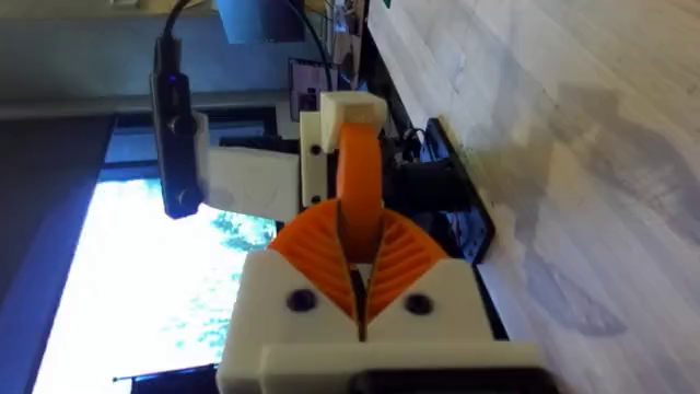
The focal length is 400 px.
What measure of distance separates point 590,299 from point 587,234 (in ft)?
0.156

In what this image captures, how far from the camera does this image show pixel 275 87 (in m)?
3.814

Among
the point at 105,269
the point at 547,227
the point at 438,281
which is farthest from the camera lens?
the point at 105,269

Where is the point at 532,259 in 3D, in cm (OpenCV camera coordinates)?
(15.7, 6.1, 35.4)

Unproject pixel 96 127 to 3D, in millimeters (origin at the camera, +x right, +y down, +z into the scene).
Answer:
(-2223, -551, 3441)

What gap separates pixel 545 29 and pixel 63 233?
334.6 centimetres

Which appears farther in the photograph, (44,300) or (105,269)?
(105,269)

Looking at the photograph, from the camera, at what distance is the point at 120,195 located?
315.5 centimetres

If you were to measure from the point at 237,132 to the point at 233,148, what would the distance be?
3636mm

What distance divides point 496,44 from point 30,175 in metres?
3.713

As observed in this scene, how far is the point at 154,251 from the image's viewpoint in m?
2.948

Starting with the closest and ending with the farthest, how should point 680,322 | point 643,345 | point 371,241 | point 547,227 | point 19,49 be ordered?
point 371,241 < point 680,322 < point 643,345 < point 547,227 < point 19,49

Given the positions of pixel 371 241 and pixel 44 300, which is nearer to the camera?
pixel 371 241

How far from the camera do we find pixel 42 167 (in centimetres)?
309.1

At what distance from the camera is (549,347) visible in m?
0.339

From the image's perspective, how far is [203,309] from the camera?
278.2 cm

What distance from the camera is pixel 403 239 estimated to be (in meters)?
0.171

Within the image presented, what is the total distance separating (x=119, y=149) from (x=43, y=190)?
0.651 meters

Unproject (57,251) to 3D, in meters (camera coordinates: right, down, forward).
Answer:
(-2.025, 0.408, 2.717)

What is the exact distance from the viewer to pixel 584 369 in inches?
11.78

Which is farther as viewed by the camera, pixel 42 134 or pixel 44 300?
pixel 42 134

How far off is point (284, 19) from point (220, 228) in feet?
6.023

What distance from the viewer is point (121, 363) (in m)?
2.489
